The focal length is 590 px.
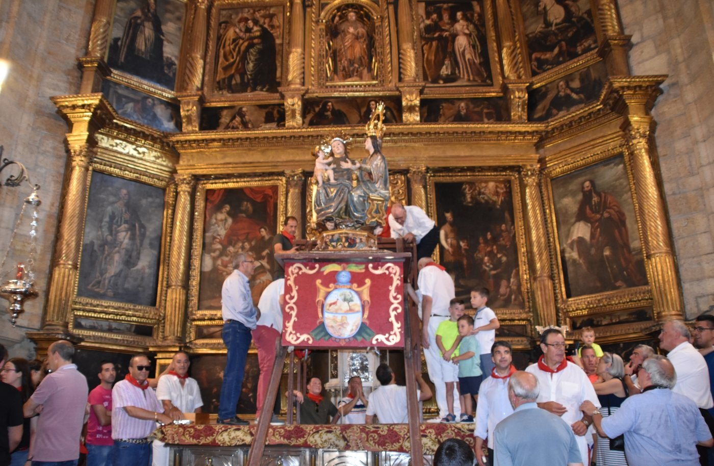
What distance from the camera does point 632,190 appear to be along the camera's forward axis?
431 inches

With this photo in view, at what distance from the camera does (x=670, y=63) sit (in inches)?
443

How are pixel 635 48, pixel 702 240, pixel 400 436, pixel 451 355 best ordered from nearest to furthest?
pixel 400 436 < pixel 451 355 < pixel 702 240 < pixel 635 48

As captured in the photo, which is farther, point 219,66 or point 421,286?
point 219,66

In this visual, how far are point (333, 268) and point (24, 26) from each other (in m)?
9.42

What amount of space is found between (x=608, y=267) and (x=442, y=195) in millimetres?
3458

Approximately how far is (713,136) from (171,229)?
10.3 metres

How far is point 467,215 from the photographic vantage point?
39.8ft

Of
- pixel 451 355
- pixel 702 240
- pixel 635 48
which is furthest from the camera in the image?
pixel 635 48

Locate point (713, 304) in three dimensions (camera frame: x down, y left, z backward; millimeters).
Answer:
(1153, -5780, -9609)

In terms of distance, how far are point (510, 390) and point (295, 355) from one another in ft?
13.8

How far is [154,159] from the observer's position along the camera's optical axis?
12.5m

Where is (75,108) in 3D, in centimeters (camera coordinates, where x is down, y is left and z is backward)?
(-236, 536, -1127)

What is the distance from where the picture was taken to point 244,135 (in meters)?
12.5

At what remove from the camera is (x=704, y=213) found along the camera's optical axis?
10164 mm

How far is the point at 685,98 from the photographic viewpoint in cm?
1084

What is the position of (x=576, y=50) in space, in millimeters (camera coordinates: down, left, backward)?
(-3846, -4619, -12477)

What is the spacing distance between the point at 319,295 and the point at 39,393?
243cm

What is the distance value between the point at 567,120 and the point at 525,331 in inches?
168

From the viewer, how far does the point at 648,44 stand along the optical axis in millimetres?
11727

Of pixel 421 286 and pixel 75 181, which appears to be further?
pixel 75 181

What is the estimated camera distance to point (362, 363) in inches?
414

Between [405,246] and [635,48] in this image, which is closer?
[405,246]
